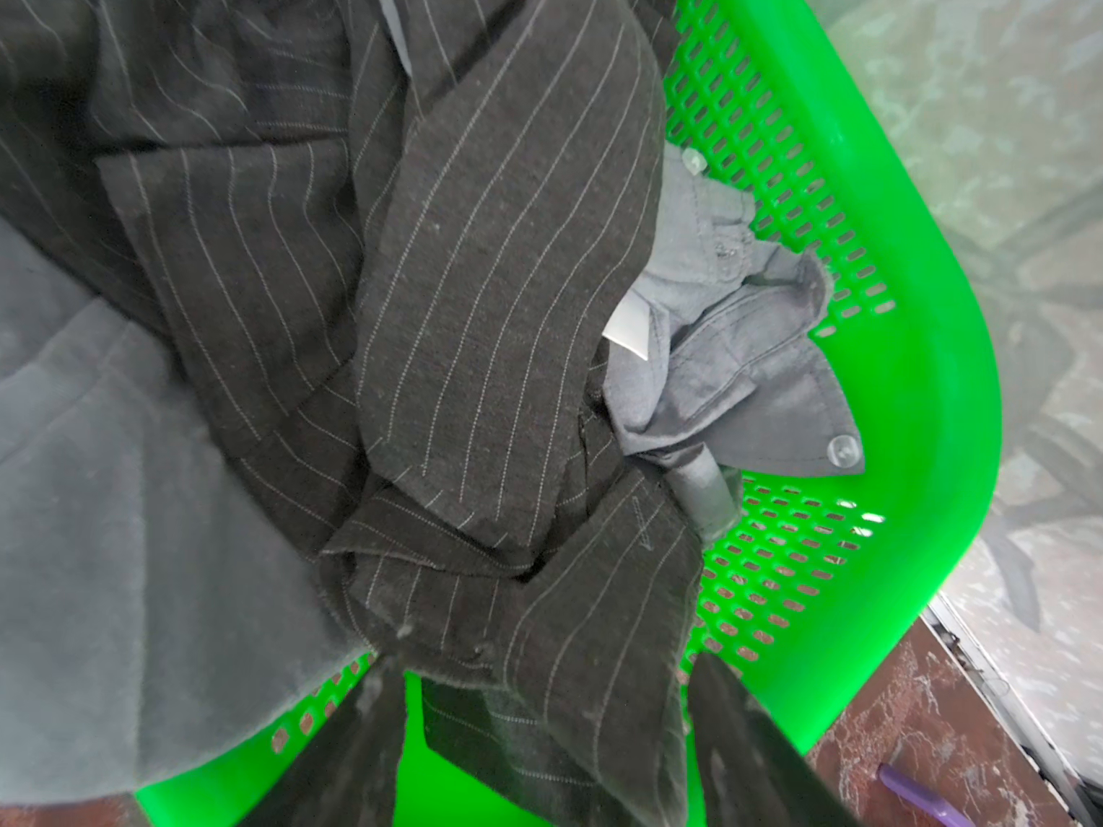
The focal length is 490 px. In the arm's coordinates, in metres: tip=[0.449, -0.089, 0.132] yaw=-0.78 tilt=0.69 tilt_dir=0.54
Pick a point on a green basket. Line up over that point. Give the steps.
Green basket: at (836, 558)
Going straight down, the gripper lands at: (504, 620)
Gap right in the image ≈ 0.111 m
Gap up in the image ≈ 0.013 m
Image right, in the arm's axes = (cos(yaw), sin(yaw)) = (cos(-0.78), sin(-0.78)) = (0.711, -0.703)
Image up, in the arm's axes = (-sin(yaw), cos(yaw)) = (0.703, 0.711)
Move = gap right × image right + gap up × image up = 0.111 × (0.711, -0.703) + 0.013 × (0.703, 0.711) = (0.088, -0.069) m
New position = tip + move = (0.449, -0.089) + (0.088, -0.069) = (0.537, -0.158) m
Length of the move = √(0.088² + (-0.069)²) = 0.112 m
Lined up before moving (within 0.02 m)? 0.112 ≥ 0.02, so no
